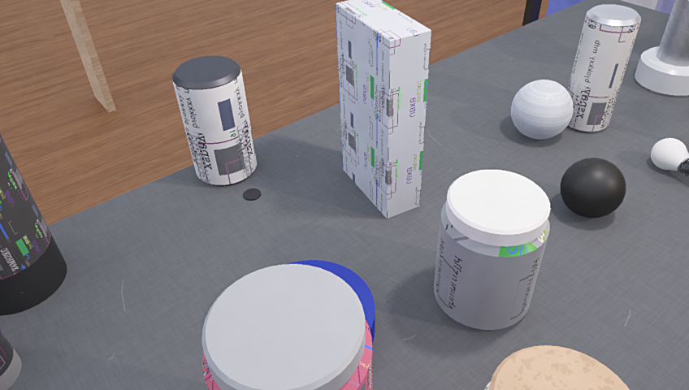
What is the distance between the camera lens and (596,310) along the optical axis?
444 mm

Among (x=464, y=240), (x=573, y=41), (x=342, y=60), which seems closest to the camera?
(x=464, y=240)

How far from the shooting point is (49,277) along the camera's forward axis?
1.546 feet

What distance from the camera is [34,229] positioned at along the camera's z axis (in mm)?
448

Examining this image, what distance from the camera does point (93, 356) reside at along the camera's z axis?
427 millimetres

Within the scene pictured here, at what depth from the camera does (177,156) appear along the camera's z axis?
7.170ft

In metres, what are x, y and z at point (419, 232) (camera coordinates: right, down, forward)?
(0.071, 0.036, 0.521)

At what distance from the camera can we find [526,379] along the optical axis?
248 mm

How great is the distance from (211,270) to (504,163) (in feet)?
1.078

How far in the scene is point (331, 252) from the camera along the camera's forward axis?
50.6 cm

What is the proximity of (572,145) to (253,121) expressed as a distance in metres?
1.881

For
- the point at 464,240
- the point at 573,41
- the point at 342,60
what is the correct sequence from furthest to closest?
the point at 573,41 > the point at 342,60 > the point at 464,240

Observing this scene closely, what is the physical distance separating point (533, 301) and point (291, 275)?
255 mm

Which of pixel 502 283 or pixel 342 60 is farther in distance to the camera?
pixel 342 60

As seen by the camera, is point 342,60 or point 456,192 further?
point 342,60

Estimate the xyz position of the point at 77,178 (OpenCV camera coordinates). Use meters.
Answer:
(-1.013, -0.063, 2.096)

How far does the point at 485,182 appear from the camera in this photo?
40.7cm

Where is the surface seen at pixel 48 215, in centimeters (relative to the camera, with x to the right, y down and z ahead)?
(-103.6, 7.2, 193.1)

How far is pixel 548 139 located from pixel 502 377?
0.443 metres

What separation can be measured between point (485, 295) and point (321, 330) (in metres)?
0.186

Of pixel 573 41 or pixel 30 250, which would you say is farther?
pixel 573 41

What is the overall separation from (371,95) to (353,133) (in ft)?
0.228

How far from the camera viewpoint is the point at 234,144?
0.557m
